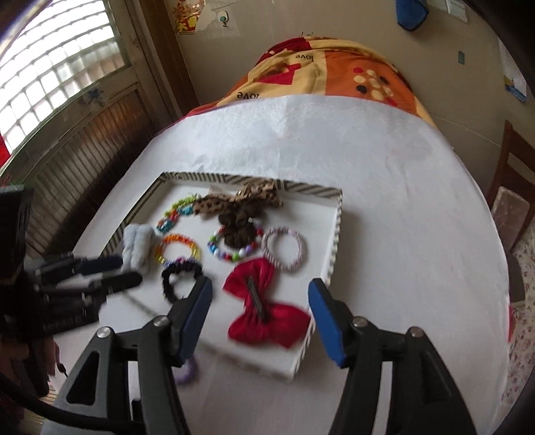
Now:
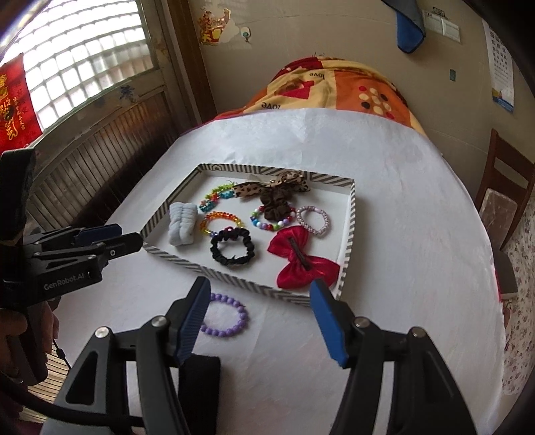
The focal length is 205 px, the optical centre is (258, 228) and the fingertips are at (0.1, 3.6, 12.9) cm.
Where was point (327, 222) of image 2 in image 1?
[302, 250]
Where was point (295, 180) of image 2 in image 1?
[259, 196]
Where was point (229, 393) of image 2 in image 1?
out of view
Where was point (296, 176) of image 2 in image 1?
[260, 191]
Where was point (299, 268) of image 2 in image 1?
[255, 320]
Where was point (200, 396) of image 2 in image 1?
out of view
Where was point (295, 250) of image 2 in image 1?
[252, 295]
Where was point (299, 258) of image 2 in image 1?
[256, 307]
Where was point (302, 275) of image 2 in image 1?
[257, 330]
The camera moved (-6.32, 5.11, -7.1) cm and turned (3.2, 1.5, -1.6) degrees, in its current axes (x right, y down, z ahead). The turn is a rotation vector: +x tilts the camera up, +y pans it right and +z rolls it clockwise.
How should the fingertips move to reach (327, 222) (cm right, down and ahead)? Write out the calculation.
Same point in image 1: (302, 250)
Lens distortion: small
With the camera's turn undone = (302, 250) rotated by (-3.2, -1.5, 1.6) degrees = (296, 263)
Shift in y = 263 - 222 = 41 px
Pixels from centre = 263 - 228 = 35 px
Depth = (focal length * move down - pixels from centre * move ahead) / shift = (205 * 5.11 - 35 * (-7.1)) / 41 = (1047.55 - (-248.5)) / 41 = 1296.05 / 41 = 31.6 cm
Right of the camera ≈ 11.1 cm
Down from the camera ≈ -1.1 cm
From the fingertips = (right, down, depth) - fingertips = (11.1, -1.1, 31.6) - (0.1, 3.6, 12.9) = (11.0, -4.7, 18.7) cm
Between the fingers? no
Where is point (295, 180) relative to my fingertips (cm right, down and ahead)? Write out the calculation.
Same point in image 1: (259, 196)
Lens distortion: small
With the camera's turn undone = (259, 196) rotated by (-3.2, -1.5, 1.6) degrees = (254, 208)
Shift in x = 254 - 295 = -41 px
Pixels from centre = 254 - 258 = -4 px
Depth = (focal length * move right - pixels from centre * move ahead) / shift = (205 * (-6.32) - (-4) * (-7.1)) / (-41) = (-1295.6 - 28.4) / (-41) = -1324 / (-41) = 32.3 cm
Right of the camera ≈ 6.0 cm
Down from the camera ≈ -7.9 cm
From the fingertips = (right, down, depth) - fingertips = (6.0, -7.9, 32.3) - (0.1, 3.6, 12.9) = (5.9, -11.5, 19.4) cm
Between the fingers? no
